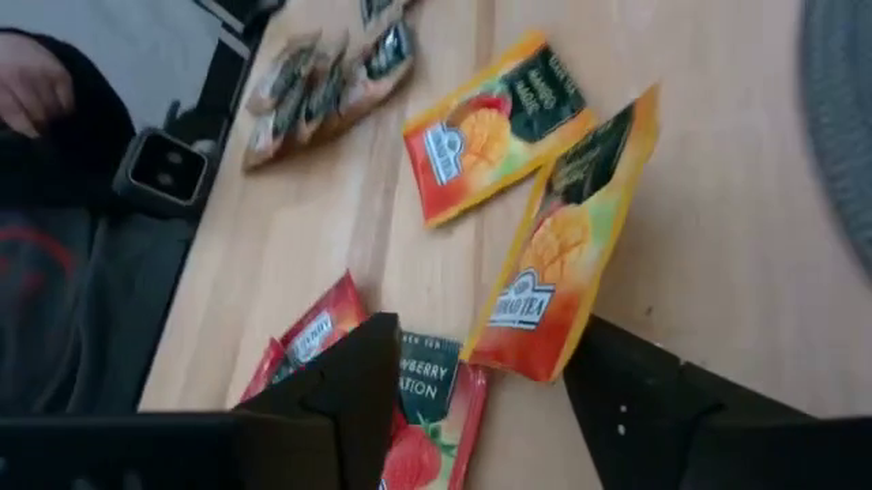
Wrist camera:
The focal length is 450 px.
Q: From the camera's view, is it untrue that the orange tea sachet at pixel (515,115) is not to the right of the red strawberry sachet at pixel (334,315)?
A: Yes.
Q: Which of the red strawberry sachet at pixel (334,315) or the orange tea sachet at pixel (515,115) would a right-to-left scan of the image pass over second?
A: The red strawberry sachet.
Q: Scanning this photo from bottom to top, which do you reach first, the orange tea sachet at pixel (515,115) or the red strawberry sachet at pixel (334,315)?
A: The red strawberry sachet.
Q: Suppose the wrist-camera picture is spun 180 degrees. Of the orange tea sachet at pixel (515,115) or the red strawberry sachet at pixel (334,315), which ends up closer to the image's bottom?
A: The orange tea sachet.
